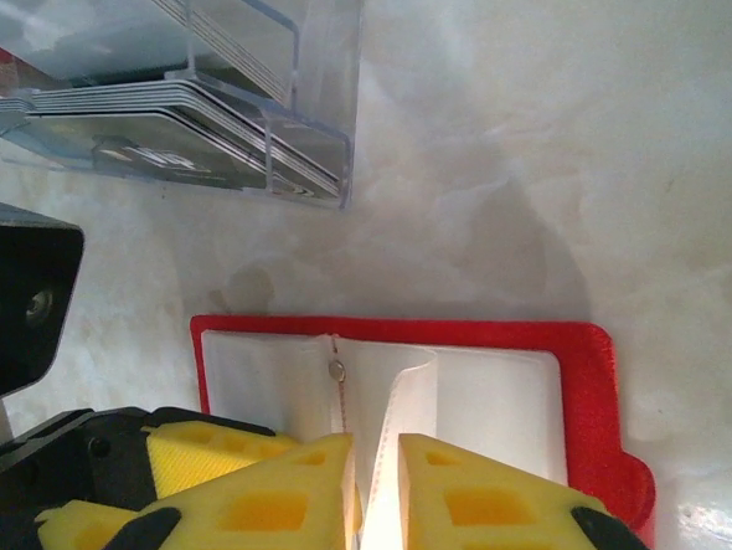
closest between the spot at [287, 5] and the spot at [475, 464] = spot at [475, 464]
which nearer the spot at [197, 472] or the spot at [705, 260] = spot at [705, 260]
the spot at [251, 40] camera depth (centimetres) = 11.0
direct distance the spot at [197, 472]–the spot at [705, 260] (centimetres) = 13.6
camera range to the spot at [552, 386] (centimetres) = 11.3
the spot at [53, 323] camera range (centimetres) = 13.2
